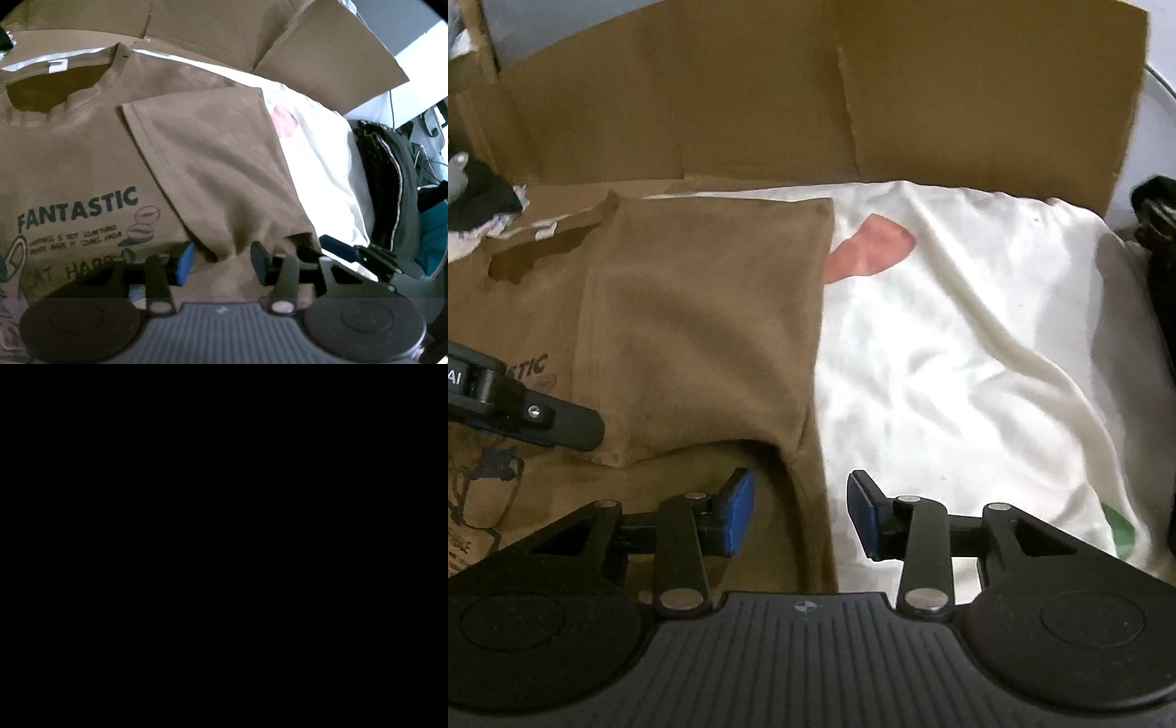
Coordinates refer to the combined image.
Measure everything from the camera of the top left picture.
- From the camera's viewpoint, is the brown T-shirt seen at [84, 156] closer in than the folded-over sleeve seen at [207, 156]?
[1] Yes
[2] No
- [1] Yes
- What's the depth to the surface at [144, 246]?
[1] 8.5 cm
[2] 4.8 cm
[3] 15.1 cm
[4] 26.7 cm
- [3] 15.1 cm
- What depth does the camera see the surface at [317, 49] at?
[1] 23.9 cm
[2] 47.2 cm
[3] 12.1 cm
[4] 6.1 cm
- [1] 23.9 cm
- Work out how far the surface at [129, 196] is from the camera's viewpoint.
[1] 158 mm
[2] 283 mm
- [1] 158 mm
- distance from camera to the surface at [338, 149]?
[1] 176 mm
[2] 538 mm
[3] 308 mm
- [3] 308 mm
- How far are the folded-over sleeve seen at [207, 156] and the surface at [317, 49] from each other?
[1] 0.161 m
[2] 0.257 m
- [2] 0.257 m
